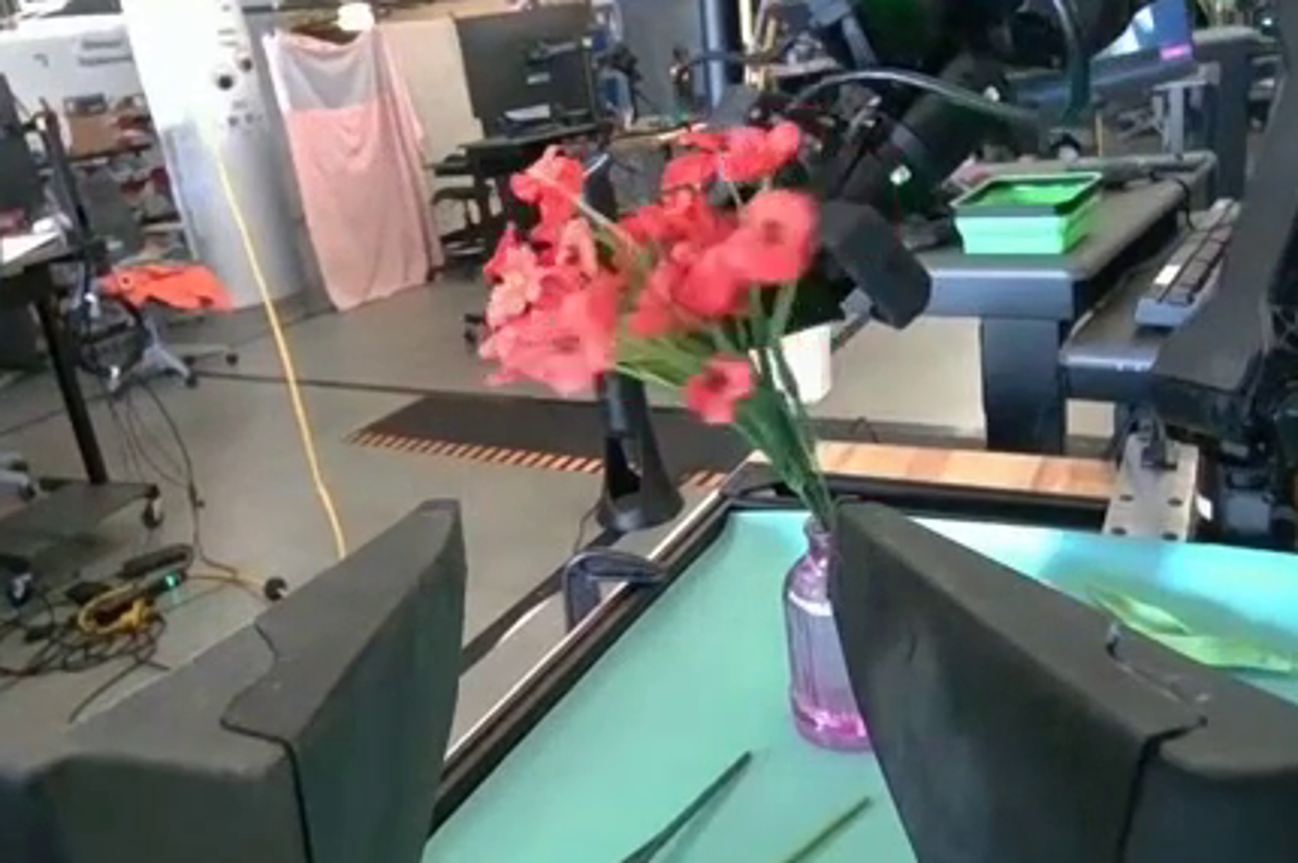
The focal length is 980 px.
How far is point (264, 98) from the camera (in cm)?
573.9
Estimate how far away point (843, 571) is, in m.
0.101
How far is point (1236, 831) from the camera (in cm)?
5.0
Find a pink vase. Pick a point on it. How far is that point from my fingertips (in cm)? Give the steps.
Where the fingertips would meet: at (654, 542), depth ≈ 11.0 cm
Pink vase: at (828, 713), depth ≈ 54.0 cm
Forward = object depth − fingertip depth = 54.0 − 11.0 = 43.0 cm
Right of the fingertips ≈ 13.6 cm
Down from the fingertips ≈ 17.1 cm
Distance = √(forward² + right² + down²) = √(43.0² + 13.6² + 17.1²) = 48.2 cm
